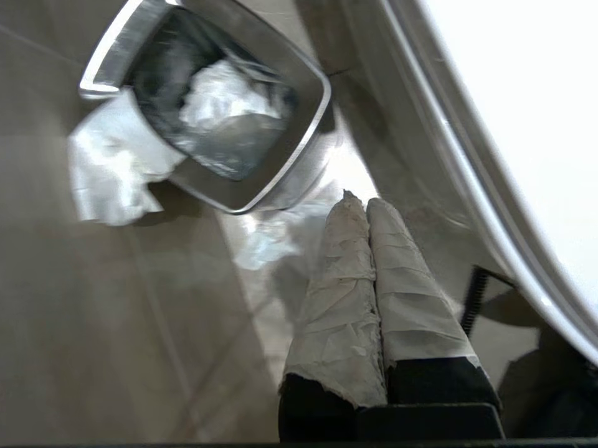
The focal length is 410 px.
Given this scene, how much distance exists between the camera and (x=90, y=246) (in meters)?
0.373

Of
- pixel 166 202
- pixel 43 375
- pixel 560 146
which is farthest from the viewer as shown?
pixel 166 202

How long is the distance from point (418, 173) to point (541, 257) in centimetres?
44.3

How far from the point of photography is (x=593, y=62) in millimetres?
215

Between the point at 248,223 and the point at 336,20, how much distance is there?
377 millimetres

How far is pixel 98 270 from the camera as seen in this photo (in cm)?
37.2

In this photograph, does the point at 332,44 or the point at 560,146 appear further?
the point at 332,44

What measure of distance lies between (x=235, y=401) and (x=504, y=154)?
43.9 cm

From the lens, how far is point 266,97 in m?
0.478

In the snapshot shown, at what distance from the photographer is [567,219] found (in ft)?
0.728

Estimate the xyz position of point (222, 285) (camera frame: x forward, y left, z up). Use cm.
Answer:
(61.1, 11.3, -9.3)

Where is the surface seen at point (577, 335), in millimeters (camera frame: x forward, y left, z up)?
(247, -180, -72)

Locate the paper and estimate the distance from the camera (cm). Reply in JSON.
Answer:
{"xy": [113, 168], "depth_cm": 41.1}

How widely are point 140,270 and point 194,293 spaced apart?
0.106 metres

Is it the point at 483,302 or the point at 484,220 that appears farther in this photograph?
the point at 483,302

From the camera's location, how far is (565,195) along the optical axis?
0.726ft

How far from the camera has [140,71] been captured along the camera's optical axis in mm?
438

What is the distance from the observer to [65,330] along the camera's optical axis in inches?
12.27
